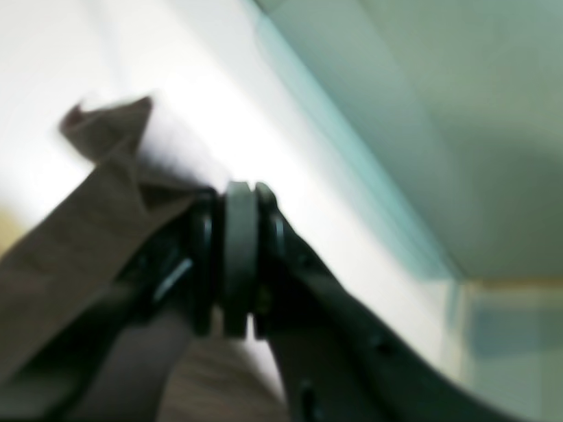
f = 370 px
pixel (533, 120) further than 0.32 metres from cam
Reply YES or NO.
YES
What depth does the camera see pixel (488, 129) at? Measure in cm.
That's 58.2 centimetres.
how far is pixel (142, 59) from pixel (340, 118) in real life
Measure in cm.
I get 33.8 centimetres.
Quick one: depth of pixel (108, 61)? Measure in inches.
Around 13.4 inches.
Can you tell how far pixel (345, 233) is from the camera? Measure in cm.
It's 54.4 centimetres away.
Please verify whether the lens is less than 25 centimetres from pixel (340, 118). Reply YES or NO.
NO
